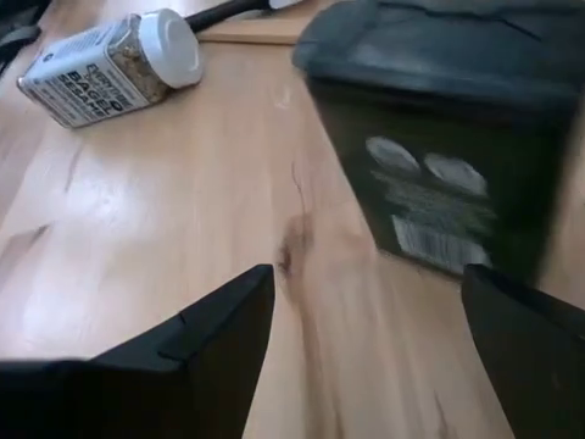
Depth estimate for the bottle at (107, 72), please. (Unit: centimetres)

The camera sees the bottle at (107, 72) at a depth of 23.8cm.

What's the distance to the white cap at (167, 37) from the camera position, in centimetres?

The z-distance from the camera to the white cap at (167, 37) is 23.3cm.

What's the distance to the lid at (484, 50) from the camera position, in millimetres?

The estimated depth of the lid at (484, 50) from the camera is 69mm.

